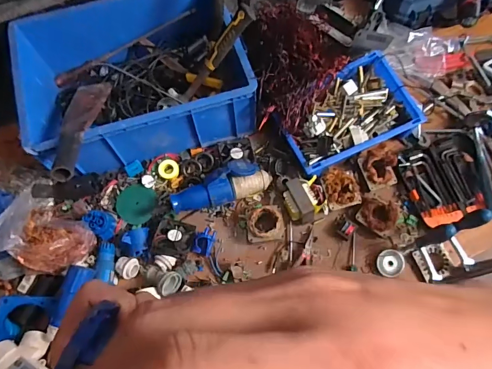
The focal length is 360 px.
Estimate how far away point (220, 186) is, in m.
0.805
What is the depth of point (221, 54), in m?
0.802
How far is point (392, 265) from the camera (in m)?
0.808
